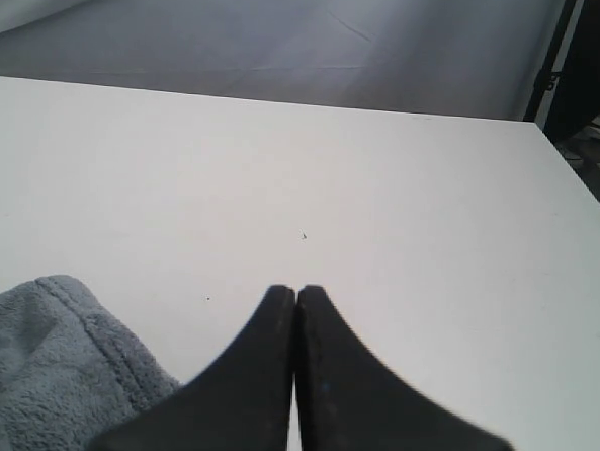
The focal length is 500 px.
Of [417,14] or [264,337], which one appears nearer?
[264,337]

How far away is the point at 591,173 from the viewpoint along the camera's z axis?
2.301 meters

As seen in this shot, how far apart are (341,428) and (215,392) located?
0.064 ft

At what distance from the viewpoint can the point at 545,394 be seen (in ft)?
1.077

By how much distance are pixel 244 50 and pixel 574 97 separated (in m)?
1.627

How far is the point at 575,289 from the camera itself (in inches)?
16.30

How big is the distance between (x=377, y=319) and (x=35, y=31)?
1.024 meters

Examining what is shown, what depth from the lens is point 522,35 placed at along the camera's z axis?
103.3cm

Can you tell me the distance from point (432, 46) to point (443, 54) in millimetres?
31

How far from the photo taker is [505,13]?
3.313 feet

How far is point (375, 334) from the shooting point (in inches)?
13.95

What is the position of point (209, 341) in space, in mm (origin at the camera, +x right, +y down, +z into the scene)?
(-60, 77, 336)

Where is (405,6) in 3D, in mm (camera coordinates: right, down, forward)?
(212, -442, 1005)

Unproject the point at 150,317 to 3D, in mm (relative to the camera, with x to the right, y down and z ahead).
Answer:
(-104, 64, 347)

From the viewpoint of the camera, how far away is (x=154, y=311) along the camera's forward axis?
351 mm

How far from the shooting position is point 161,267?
1.277 feet

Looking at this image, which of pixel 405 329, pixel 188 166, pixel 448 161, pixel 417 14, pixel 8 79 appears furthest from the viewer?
pixel 417 14

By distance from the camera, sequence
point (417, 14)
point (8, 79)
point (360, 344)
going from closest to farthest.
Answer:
point (360, 344) < point (8, 79) < point (417, 14)

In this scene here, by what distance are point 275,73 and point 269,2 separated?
0.473ft

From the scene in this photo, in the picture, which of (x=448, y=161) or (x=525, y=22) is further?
(x=525, y=22)

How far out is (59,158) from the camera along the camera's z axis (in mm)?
505

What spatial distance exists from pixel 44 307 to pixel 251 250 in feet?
0.606

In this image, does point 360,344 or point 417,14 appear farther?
point 417,14
